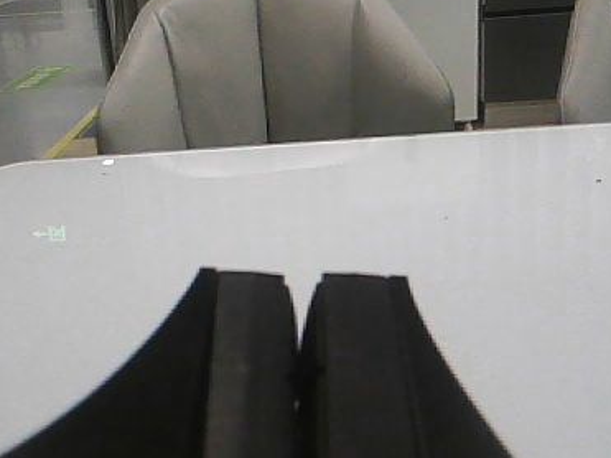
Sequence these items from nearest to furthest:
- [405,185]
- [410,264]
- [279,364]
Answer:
[279,364]
[410,264]
[405,185]

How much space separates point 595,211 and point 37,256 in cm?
46.2

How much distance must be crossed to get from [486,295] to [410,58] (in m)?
0.603

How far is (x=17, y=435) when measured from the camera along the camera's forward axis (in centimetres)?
44.5

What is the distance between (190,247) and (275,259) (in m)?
0.077

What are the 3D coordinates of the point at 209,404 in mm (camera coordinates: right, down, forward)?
(-10, 18, 87)

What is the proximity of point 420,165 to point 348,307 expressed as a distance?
0.720 metres

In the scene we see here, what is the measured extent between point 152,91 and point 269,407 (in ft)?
3.360

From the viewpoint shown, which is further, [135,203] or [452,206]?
[135,203]

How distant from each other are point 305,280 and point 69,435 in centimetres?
51.3

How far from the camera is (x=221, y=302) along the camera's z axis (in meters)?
0.105

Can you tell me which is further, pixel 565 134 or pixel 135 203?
pixel 565 134

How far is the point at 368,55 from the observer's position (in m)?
1.115

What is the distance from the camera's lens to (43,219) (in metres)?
0.735

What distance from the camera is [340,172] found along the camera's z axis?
0.810 m

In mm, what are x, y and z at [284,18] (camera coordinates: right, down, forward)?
(-31, -304, 1149)

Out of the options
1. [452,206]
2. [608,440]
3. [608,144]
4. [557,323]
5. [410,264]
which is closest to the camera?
[608,440]

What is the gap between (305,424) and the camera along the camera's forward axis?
86mm

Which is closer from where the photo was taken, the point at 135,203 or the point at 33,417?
the point at 33,417

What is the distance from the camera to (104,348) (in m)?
0.523

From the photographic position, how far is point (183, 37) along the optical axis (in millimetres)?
1113

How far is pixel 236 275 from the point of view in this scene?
0.370 feet

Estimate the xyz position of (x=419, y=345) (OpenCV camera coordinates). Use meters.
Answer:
(0.013, 0.014, 0.097)
